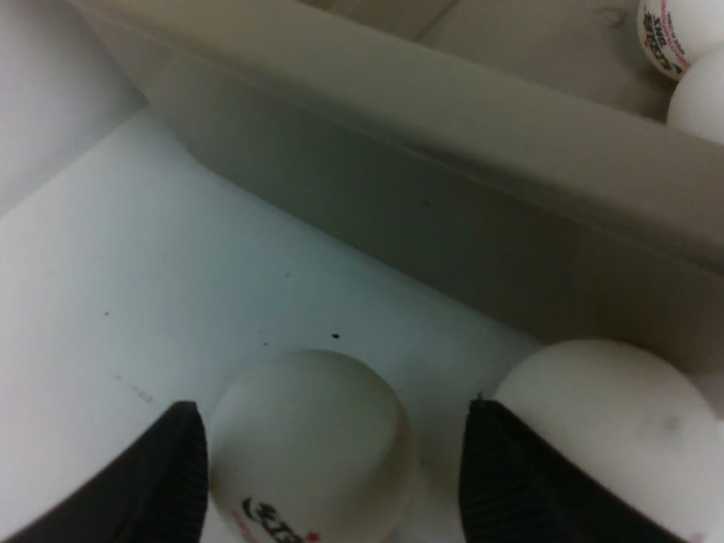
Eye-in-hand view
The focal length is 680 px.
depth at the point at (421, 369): 17.2 cm
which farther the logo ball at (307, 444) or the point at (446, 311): The point at (446, 311)
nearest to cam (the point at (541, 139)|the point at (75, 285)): The point at (541, 139)
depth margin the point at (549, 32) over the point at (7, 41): 6.7 cm
